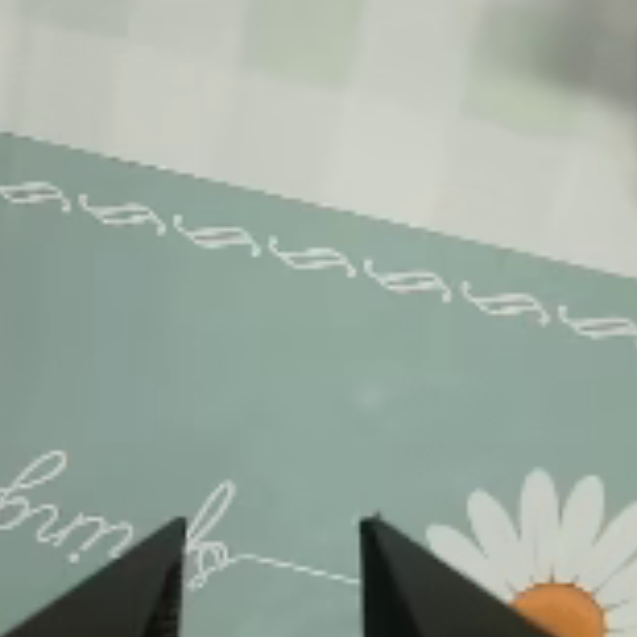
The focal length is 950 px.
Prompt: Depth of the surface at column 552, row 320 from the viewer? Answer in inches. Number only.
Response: 14

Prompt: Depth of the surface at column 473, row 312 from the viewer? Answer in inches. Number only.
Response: 14

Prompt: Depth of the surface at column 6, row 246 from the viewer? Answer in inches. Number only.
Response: 14

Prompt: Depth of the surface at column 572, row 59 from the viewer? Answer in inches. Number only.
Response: 13

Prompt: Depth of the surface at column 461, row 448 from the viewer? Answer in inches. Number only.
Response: 14

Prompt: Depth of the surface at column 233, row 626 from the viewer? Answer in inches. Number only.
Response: 14

